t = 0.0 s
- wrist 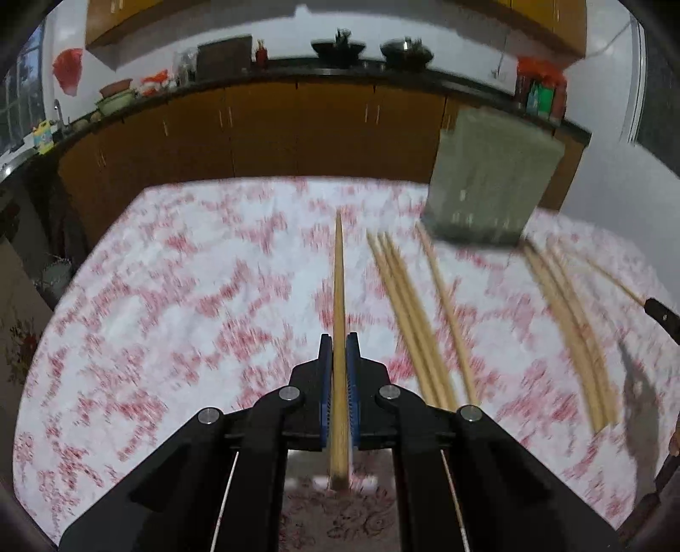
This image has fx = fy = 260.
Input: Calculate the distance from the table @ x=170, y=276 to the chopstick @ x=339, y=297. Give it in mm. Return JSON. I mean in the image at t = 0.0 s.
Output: {"estimate_mm": 175}
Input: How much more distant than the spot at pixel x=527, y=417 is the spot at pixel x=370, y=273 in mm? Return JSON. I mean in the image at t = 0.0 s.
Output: {"estimate_mm": 97}
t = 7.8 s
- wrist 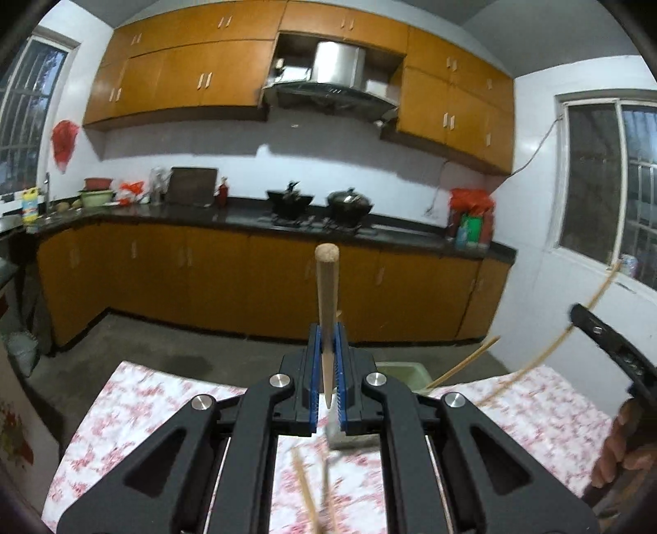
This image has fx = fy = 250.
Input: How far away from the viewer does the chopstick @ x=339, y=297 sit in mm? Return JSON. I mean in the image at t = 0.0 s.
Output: {"estimate_mm": 157}
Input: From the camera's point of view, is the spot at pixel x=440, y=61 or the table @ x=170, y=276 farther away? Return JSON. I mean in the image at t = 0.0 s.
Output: {"estimate": "spot at pixel x=440, y=61"}
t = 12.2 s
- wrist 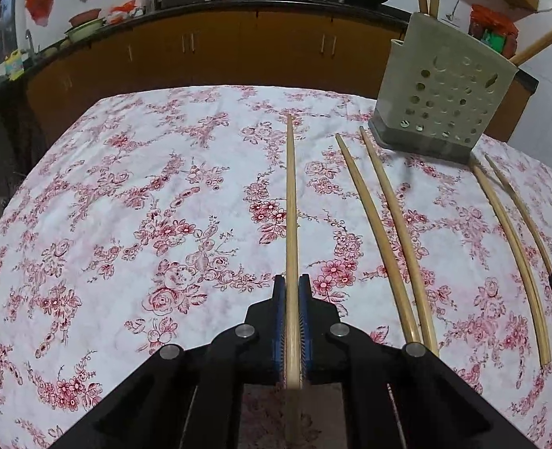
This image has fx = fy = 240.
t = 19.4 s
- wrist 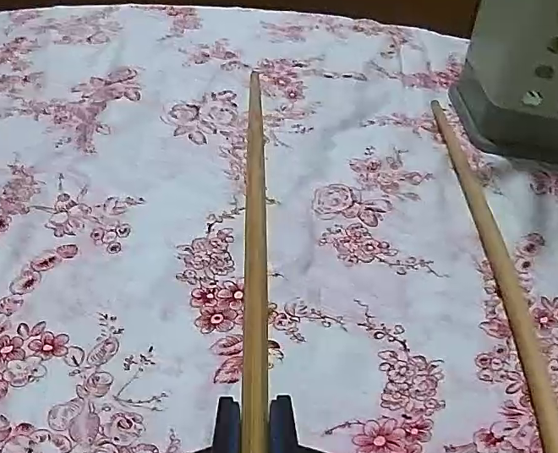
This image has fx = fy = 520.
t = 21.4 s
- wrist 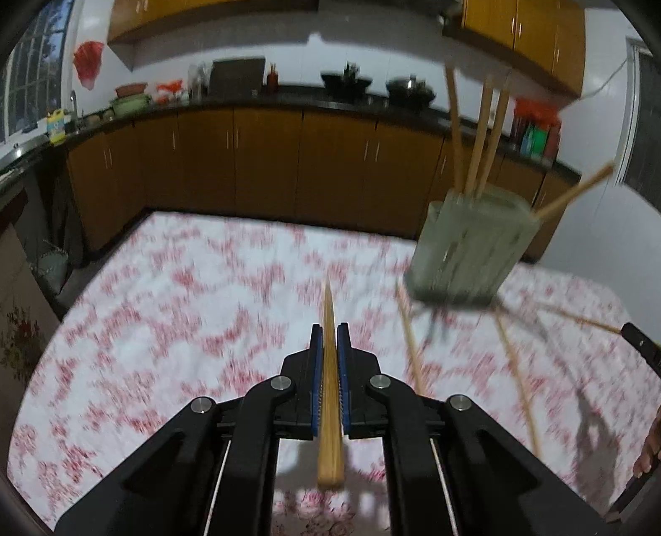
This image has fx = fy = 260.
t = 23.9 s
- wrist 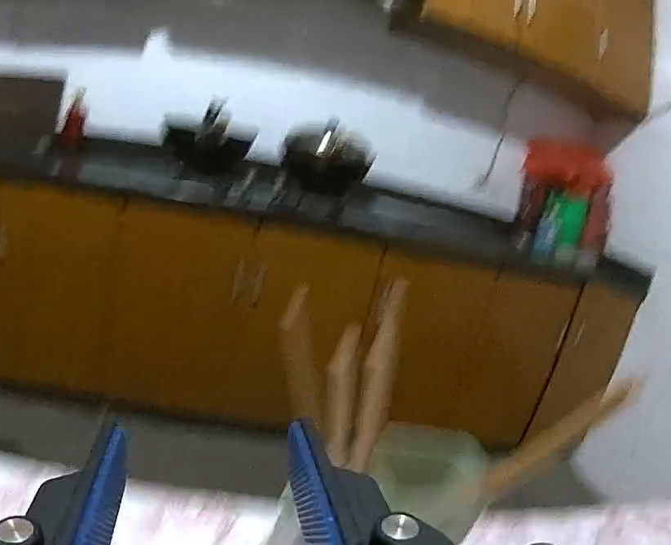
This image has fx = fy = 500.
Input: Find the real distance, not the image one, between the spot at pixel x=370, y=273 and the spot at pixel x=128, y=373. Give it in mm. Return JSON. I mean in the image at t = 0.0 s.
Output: {"estimate_mm": 228}
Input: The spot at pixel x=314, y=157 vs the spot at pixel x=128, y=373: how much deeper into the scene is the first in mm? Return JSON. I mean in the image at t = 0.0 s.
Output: {"estimate_mm": 1188}
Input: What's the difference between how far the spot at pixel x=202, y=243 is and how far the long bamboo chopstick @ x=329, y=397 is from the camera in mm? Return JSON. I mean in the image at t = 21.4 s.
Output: {"estimate_mm": 265}
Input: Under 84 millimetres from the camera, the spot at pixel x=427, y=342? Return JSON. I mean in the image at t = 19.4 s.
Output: {"estimate": false}
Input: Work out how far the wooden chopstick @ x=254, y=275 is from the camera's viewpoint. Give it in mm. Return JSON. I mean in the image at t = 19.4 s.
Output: {"estimate_mm": 162}
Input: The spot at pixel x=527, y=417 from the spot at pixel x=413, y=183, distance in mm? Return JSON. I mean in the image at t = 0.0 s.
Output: {"estimate_mm": 1484}
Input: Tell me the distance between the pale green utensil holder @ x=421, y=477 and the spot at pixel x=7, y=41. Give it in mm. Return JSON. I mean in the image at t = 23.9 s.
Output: {"estimate_mm": 2102}
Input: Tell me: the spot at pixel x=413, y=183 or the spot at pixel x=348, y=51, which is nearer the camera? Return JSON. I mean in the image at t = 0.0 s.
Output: {"estimate": "spot at pixel x=348, y=51"}
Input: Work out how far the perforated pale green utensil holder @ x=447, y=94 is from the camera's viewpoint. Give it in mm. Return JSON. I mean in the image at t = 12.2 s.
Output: {"estimate_mm": 166}
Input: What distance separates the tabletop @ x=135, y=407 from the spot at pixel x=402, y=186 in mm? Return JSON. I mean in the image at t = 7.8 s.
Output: {"estimate_mm": 2133}
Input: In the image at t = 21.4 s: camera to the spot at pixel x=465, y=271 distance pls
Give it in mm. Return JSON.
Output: {"estimate_mm": 278}
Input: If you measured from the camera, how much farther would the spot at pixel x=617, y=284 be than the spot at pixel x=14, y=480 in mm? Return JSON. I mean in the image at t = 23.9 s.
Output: {"estimate_mm": 1439}
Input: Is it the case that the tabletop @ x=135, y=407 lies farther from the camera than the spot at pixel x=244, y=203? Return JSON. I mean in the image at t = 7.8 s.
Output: {"estimate": false}
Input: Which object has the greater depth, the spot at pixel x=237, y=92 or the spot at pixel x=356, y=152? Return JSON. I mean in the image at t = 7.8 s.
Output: {"estimate": "spot at pixel x=356, y=152"}
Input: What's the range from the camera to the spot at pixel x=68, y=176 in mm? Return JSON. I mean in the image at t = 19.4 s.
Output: {"estimate_mm": 190}
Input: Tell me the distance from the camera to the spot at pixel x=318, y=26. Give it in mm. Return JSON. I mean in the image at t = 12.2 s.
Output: {"estimate_mm": 939}
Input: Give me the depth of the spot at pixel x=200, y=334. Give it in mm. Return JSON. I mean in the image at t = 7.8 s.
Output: {"estimate_mm": 1538}
